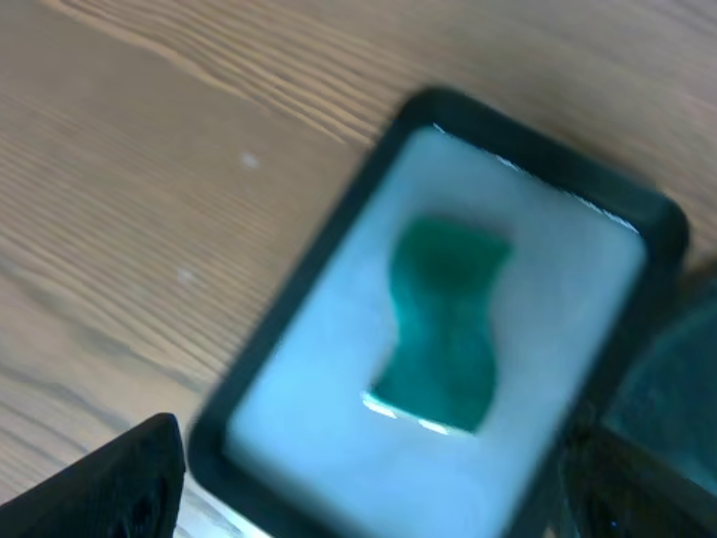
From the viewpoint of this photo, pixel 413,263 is 11.1in away.
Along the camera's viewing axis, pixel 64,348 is 12.6in out.
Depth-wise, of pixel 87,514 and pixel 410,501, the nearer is pixel 87,514.
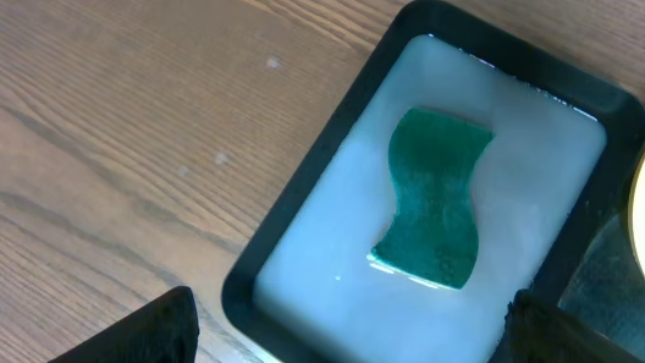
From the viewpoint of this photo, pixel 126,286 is 12.8in away.
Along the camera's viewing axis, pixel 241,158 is 12.8in out.
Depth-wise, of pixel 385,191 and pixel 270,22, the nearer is pixel 385,191.
